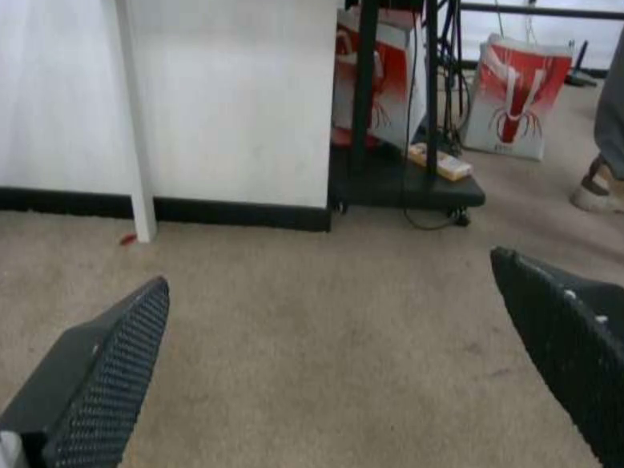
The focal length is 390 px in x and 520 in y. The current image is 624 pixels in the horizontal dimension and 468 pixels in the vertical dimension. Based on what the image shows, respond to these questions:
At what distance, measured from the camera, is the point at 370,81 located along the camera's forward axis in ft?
3.240

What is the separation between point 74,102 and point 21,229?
0.883 ft

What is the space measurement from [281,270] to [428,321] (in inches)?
12.45

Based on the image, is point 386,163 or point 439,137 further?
point 439,137

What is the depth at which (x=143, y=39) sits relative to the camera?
82.5cm

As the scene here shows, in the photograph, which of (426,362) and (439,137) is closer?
(426,362)

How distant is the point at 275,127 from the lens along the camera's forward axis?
2.967 ft

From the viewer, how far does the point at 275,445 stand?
0.537 metres

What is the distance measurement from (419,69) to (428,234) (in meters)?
0.329

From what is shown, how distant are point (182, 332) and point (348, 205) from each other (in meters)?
0.554

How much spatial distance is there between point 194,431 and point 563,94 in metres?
2.735

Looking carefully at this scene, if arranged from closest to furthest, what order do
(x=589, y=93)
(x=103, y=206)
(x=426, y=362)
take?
1. (x=426, y=362)
2. (x=103, y=206)
3. (x=589, y=93)

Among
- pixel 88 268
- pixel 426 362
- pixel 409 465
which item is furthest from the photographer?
pixel 88 268

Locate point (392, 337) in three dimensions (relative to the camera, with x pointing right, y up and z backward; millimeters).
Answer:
(151, -145, -723)

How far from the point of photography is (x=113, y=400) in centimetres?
8.3

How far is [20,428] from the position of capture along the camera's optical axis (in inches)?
2.55

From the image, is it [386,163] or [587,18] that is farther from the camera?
[587,18]

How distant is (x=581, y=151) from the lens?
1661mm

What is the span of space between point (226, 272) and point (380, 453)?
44.0 cm

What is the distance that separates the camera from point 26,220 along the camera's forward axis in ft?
3.046

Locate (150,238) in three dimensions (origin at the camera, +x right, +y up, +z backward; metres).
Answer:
(-0.384, -0.009, -0.907)

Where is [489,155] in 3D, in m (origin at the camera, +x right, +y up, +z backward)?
(0.687, 0.225, -1.532)

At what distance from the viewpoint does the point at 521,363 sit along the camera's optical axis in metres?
0.699
